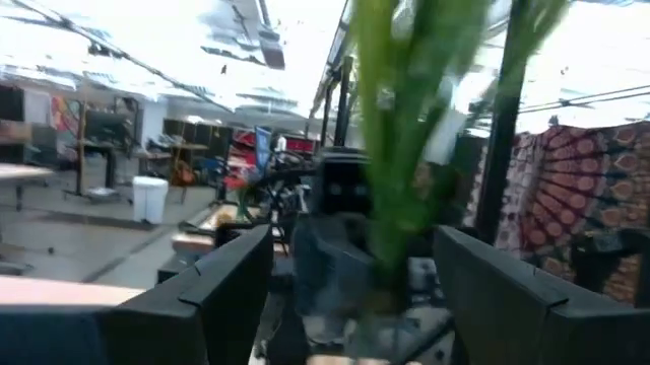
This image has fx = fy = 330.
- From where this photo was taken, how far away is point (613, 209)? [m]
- 2.08 m
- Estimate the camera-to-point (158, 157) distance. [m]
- 5.28 m
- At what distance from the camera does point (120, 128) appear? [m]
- 5.09 m
